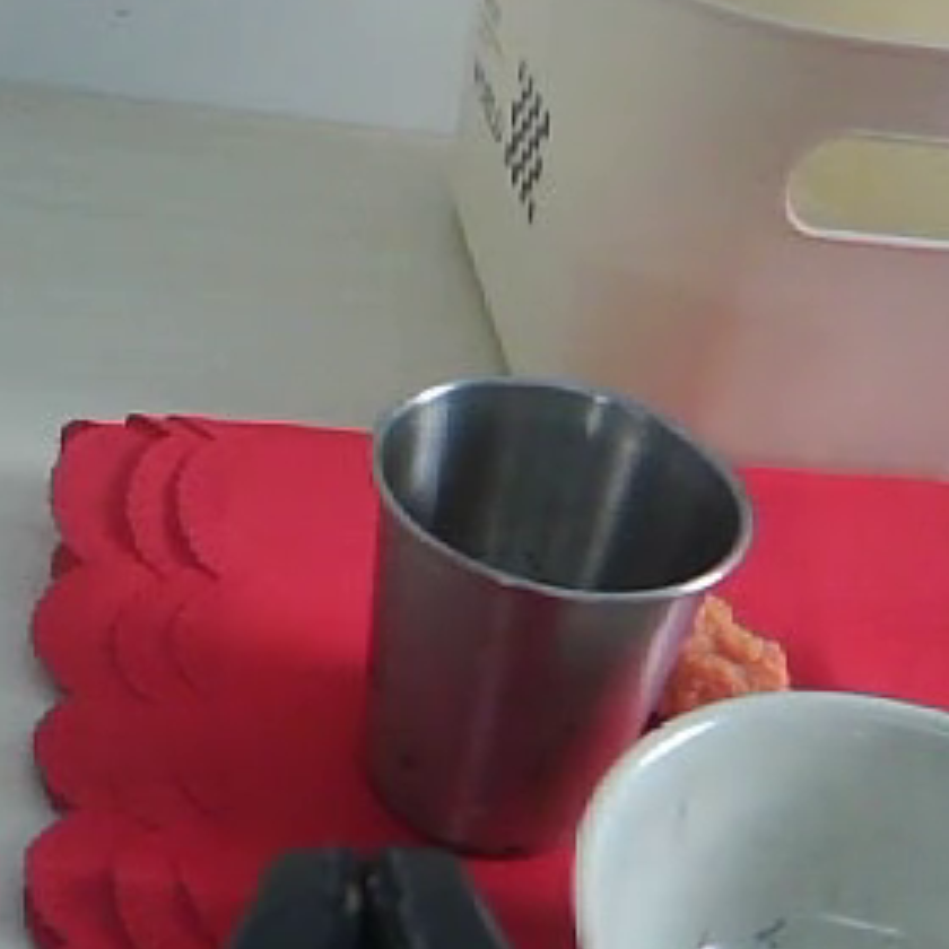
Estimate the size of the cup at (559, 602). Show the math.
Actual size ≈ 9.5 cm
Edge pixels: (553, 843), (565, 386)
Size in pixels = √((565 − 553)² + (843 − 386)²) = 457 px
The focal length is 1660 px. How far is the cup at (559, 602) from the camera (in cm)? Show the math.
Distance from the camera = focal length × actual size / size in pixels = 1660 × 9.5 / 457 = 34.5 cm
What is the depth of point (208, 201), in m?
0.595
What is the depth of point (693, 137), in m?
0.418
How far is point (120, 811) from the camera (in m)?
0.341
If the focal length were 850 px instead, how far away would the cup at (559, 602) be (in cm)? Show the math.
Distance from the camera = focal length × actual size / size in pixels = 850 × 9.5 / 457 = 17.7 cm
